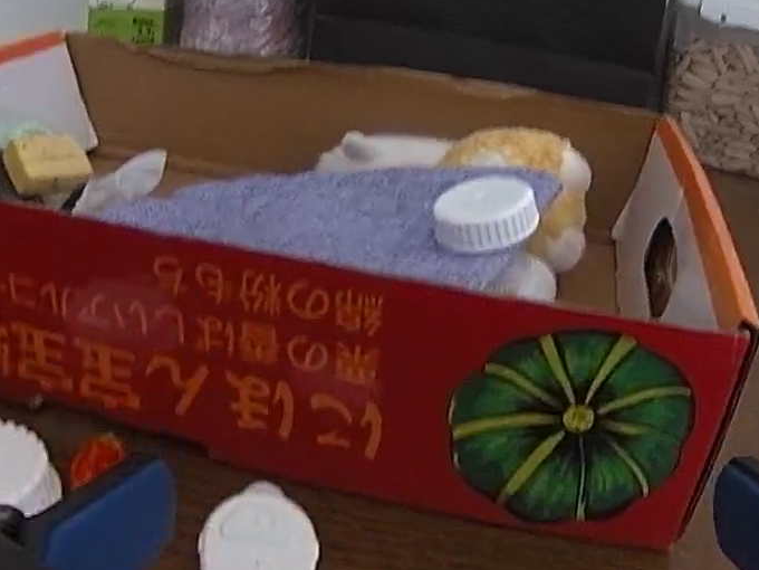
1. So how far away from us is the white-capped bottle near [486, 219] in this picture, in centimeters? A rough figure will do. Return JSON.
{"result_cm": 23}
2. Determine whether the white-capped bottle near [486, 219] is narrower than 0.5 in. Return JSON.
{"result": false}
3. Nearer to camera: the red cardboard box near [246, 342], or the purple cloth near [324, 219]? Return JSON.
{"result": "red cardboard box"}
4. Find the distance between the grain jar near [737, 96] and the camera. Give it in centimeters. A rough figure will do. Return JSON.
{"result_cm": 57}
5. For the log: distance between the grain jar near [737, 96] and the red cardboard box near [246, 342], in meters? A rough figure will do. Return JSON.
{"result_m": 0.47}
